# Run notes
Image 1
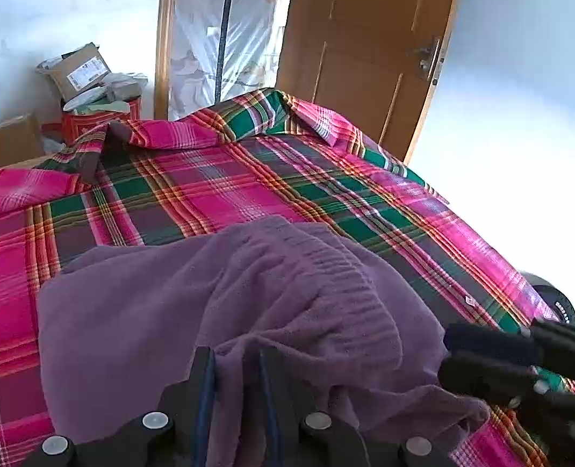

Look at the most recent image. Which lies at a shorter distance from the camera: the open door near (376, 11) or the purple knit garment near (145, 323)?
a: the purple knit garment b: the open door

a

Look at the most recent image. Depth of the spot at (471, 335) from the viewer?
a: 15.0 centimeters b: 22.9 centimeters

a

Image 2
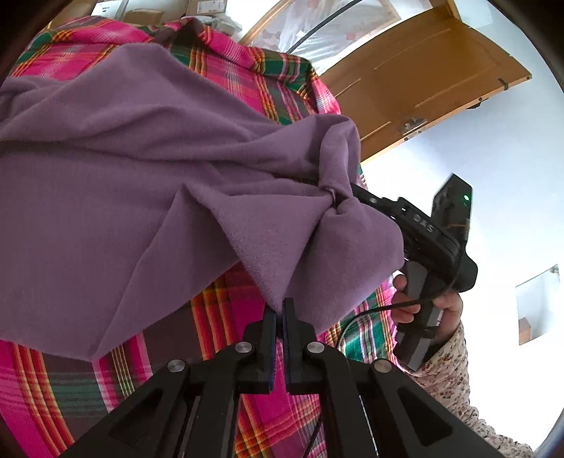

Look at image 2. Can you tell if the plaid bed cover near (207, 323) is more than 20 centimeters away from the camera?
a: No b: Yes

a

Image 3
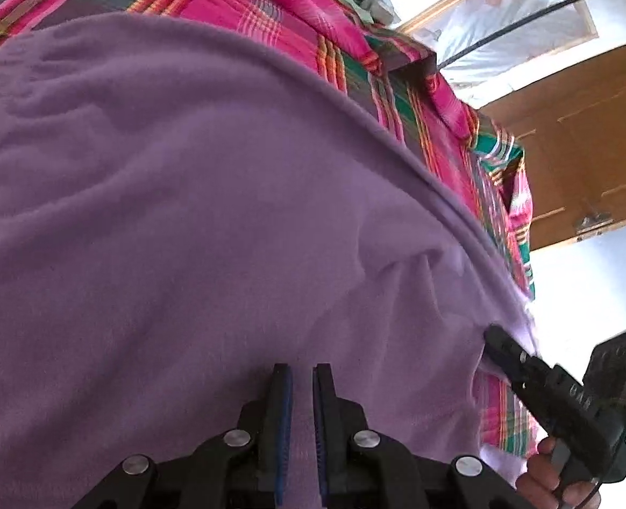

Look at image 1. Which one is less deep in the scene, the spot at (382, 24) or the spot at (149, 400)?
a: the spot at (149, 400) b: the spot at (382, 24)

a

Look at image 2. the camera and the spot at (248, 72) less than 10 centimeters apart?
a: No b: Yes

a

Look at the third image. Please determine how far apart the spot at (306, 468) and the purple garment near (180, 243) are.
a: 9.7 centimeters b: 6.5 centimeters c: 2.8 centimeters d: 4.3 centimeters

a

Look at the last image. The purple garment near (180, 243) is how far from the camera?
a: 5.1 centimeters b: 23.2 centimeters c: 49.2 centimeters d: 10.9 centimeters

d

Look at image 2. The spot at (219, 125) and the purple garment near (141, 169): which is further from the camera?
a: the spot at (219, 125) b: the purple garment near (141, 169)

a

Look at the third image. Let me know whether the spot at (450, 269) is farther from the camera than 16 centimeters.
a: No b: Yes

b

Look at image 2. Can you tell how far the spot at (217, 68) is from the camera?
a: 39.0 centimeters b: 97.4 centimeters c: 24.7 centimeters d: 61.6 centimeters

c

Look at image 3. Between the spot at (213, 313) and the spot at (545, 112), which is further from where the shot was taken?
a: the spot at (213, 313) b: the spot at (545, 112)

b

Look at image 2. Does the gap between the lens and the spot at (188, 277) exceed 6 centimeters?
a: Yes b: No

a

